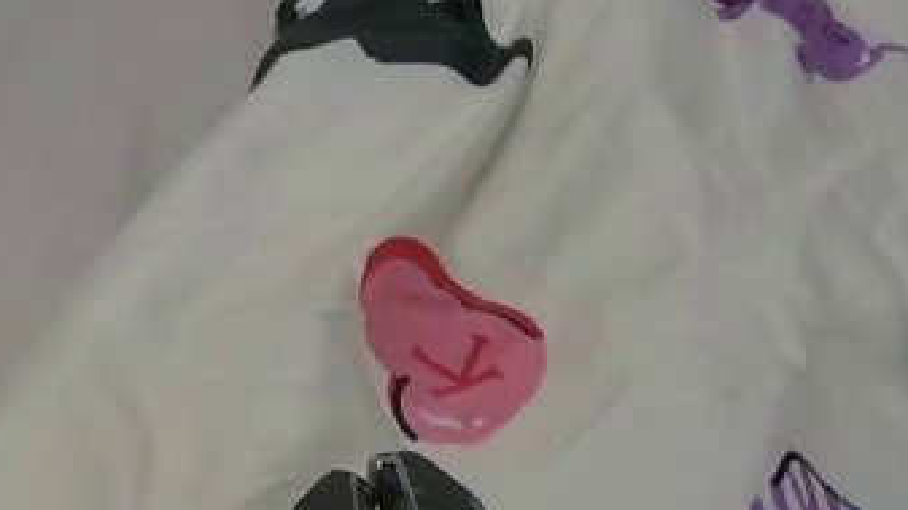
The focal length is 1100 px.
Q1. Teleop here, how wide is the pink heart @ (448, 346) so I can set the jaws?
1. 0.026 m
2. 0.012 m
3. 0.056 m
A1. 3

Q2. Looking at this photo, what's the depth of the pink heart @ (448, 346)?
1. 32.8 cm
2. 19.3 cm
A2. 1

